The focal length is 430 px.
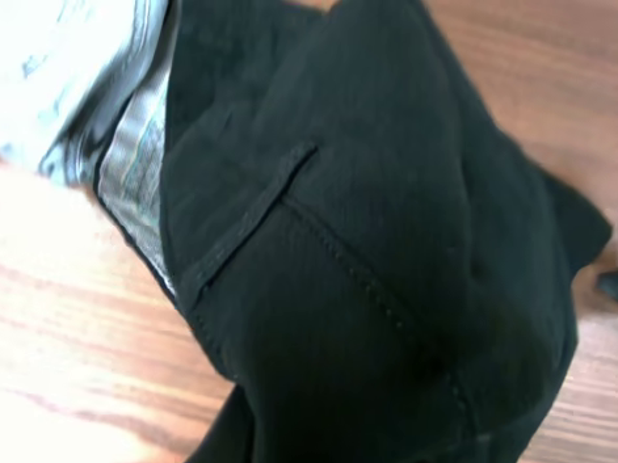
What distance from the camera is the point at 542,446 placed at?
384mm

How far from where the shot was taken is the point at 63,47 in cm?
28.5

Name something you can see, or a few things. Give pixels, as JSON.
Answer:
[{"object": "black shorts", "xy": [386, 257]}]

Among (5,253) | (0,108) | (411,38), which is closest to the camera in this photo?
(0,108)

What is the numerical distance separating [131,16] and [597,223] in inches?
16.88

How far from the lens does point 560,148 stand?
15.94 inches

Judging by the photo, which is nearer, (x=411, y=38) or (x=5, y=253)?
(x=5, y=253)

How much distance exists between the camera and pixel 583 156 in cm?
40.9

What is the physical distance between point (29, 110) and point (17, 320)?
0.516 ft

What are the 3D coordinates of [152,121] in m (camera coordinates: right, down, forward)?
(-0.122, -0.086, 0.324)

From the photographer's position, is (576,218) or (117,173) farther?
(576,218)

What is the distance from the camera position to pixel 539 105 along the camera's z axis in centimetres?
40.3

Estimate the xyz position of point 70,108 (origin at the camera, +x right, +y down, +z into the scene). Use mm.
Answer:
(-159, -82, 272)

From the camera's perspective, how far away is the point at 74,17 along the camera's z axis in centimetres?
29.3

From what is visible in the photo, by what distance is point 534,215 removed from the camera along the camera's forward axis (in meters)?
0.378

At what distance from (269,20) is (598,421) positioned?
0.456 m

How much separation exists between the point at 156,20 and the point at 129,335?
0.786 feet

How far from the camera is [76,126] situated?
28.3 centimetres
